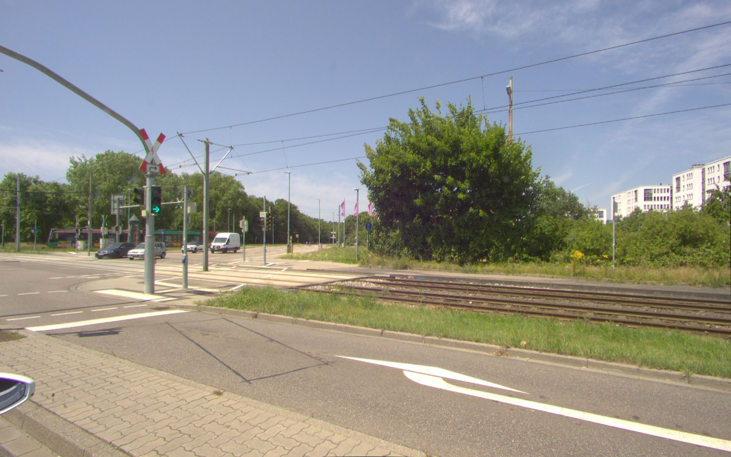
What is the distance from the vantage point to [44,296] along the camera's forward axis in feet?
33.1

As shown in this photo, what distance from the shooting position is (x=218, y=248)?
4975 centimetres

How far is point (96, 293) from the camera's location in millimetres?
11227

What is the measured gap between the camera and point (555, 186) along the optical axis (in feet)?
73.7

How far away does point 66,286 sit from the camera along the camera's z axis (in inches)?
496

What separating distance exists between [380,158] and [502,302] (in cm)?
1646

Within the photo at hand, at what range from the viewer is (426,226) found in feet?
81.7

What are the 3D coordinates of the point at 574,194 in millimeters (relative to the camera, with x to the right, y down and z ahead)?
(37938, -7107, 67994)

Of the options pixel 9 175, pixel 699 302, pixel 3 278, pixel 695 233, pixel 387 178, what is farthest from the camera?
pixel 9 175

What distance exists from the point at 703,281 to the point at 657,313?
939 centimetres

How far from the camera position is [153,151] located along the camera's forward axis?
37.2 feet

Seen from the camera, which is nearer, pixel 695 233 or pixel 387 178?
pixel 695 233

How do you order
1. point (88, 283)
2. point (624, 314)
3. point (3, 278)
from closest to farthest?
point (624, 314) < point (88, 283) < point (3, 278)

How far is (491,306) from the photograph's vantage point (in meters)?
11.0

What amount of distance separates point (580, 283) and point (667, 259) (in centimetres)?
522

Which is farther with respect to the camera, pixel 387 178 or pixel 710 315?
pixel 387 178

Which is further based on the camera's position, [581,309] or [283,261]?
[283,261]

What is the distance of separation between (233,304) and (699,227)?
21836 millimetres

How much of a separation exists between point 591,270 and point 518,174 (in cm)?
621

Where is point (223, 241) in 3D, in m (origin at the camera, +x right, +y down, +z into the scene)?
(-19.78, 0.78, 51.83)

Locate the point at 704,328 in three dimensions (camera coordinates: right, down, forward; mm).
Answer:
(7327, 1934, 8101)

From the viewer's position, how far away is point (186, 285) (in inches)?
511

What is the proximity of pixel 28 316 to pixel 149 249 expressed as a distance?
29.0 metres
